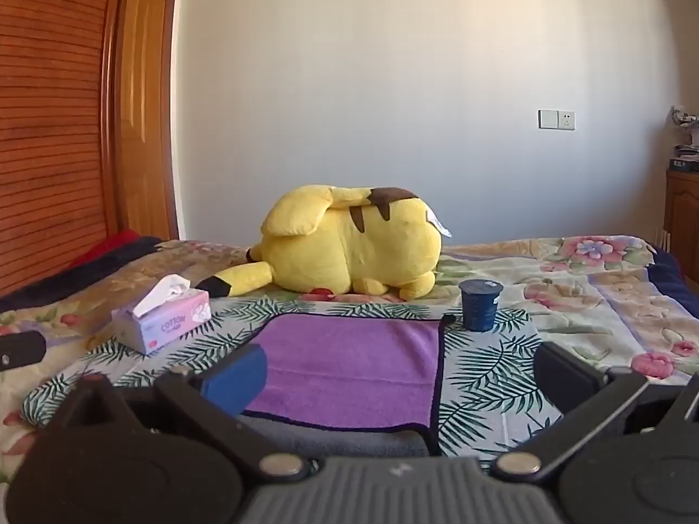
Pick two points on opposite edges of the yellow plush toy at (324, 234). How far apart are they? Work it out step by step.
Actual size ≈ 21.1 cm
Endpoints: (323, 288), (325, 185)
Size in the image = √((325 − 323)² + (288 − 185)²) = 103 px
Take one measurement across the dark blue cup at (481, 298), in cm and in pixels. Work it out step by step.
Actual size ≈ 7.9 cm
Endpoints: (481, 279), (481, 331)
Size in the image = 331 − 279 = 52 px
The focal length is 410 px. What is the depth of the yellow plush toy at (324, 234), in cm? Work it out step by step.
Distance = focal length × actual size / size in the image = 410 × 21.1 / 103 = 84.0 cm
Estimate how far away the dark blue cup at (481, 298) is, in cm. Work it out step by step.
Distance = focal length × actual size / size in the image = 410 × 7.9 / 52 = 62.3 cm
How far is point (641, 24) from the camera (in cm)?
142.7
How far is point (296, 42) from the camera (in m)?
1.65
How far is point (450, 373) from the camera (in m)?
0.48
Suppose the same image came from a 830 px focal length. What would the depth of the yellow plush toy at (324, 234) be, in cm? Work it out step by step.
Distance = focal length × actual size / size in the image = 830 × 21.1 / 103 = 170.0 cm
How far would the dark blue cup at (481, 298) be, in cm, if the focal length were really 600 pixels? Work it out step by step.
Distance = focal length × actual size / size in the image = 600 × 7.9 / 52 = 91.2 cm
